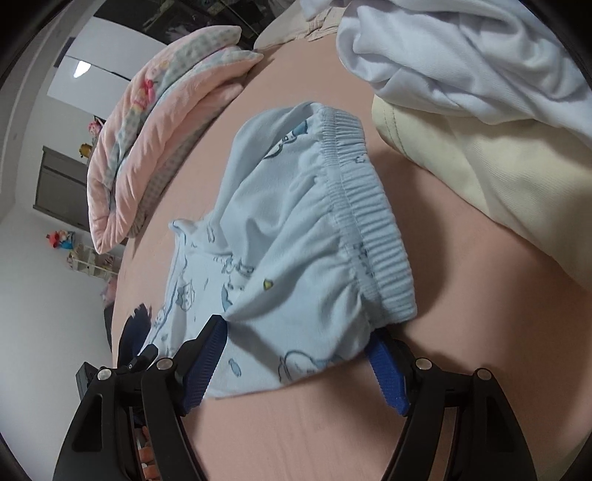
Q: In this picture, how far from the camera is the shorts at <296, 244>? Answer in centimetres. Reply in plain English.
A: Roughly 8.8cm.
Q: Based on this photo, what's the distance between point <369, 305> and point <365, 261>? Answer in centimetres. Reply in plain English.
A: They're about 1.8cm apart.
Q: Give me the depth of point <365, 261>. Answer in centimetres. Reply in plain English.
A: 8.1cm or so.
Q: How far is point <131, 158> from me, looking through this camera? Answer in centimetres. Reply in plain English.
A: I'd estimate 54.0cm.
